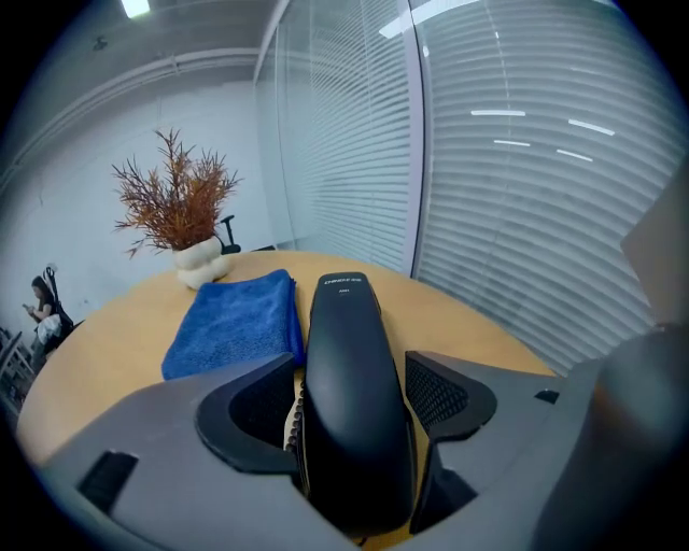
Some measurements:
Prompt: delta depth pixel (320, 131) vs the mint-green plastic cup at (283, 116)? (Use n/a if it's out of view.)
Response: n/a

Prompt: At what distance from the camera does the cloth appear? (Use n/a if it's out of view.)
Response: Approx. 13.6 centimeters

